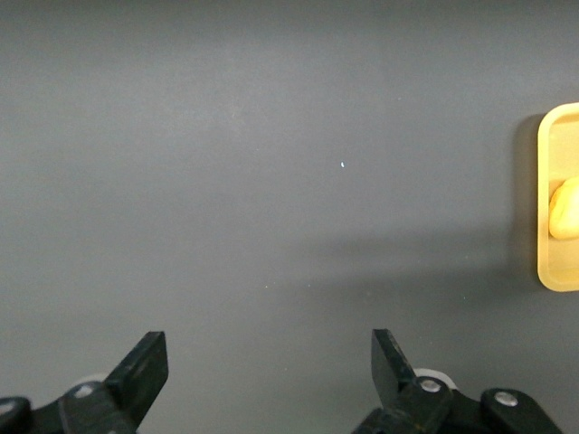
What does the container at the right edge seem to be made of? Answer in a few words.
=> It looks like plastic.
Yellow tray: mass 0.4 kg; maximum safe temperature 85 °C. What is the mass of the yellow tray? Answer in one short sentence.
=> The yellow tray has a mass of 0.4 kg.
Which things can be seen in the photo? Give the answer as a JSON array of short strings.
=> ["yellow tray", "rounded yellow object", "black gripper fingers", "grey surface"]
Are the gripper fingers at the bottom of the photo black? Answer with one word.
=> Yes
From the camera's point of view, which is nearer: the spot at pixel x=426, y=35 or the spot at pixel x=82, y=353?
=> spot at pixel x=426, y=35
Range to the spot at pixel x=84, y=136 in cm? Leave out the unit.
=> 51.5
